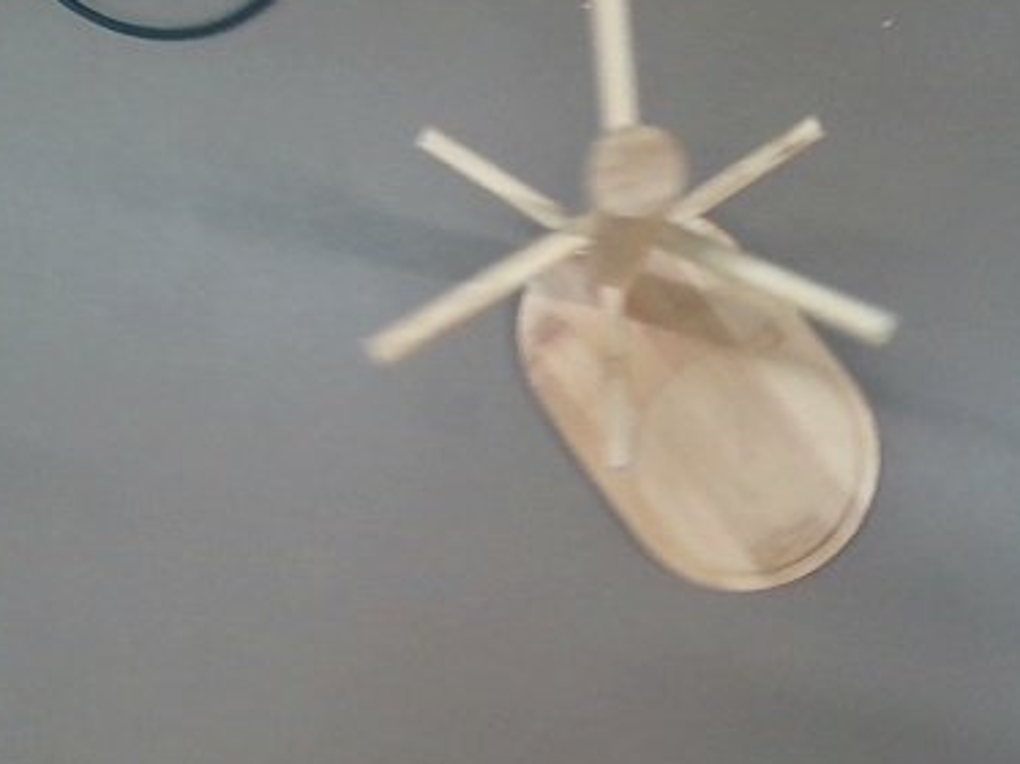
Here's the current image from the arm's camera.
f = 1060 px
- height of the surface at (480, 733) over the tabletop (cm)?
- It's 0.0cm up.
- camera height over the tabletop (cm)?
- The camera is at 56.8cm.
